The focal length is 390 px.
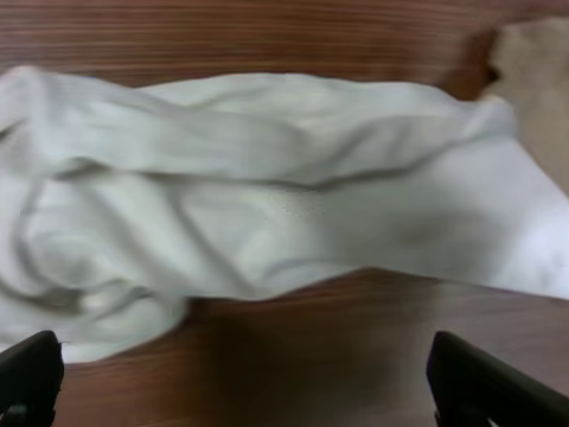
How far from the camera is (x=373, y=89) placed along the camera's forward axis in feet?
0.606

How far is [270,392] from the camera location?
17.6 centimetres

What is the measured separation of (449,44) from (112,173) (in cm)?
17.0

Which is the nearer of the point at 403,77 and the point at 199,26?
the point at 199,26

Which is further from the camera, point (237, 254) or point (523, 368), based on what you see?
point (523, 368)

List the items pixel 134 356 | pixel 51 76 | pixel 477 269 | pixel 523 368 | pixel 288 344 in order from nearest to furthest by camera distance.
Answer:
pixel 51 76, pixel 134 356, pixel 288 344, pixel 477 269, pixel 523 368

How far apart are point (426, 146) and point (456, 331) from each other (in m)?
0.096

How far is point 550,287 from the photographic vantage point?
20.5 cm

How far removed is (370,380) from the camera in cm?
19.1

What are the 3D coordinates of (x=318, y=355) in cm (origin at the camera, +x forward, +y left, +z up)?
(18.2, -1.5, -6.6)

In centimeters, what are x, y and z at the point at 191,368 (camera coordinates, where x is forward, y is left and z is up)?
(16.4, 4.1, -6.7)

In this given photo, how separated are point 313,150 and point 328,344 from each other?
9.1cm

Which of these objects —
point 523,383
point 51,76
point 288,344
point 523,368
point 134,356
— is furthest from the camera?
point 523,368

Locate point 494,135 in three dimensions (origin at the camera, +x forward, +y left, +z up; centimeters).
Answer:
(20.6, -10.6, 4.0)

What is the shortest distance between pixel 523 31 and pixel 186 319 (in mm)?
221

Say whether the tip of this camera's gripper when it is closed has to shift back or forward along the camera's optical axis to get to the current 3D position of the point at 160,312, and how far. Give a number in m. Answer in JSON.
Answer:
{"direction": "forward", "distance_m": 0.061}

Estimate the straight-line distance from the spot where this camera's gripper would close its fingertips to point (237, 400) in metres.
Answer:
0.092

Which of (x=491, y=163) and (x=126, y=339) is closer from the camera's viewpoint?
(x=126, y=339)

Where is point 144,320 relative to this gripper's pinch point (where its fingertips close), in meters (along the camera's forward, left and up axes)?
(0.058, 0.048, -0.010)

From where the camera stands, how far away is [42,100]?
121mm

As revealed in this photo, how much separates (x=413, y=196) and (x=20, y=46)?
7.11 inches

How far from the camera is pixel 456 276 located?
0.198 meters

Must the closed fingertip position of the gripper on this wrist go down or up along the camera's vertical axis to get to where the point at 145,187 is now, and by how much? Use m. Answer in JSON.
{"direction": "up", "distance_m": 0.043}

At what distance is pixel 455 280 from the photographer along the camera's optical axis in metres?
0.202

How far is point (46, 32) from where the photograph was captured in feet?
0.463

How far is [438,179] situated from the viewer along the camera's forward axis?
196 millimetres

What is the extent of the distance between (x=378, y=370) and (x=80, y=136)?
6.64 inches
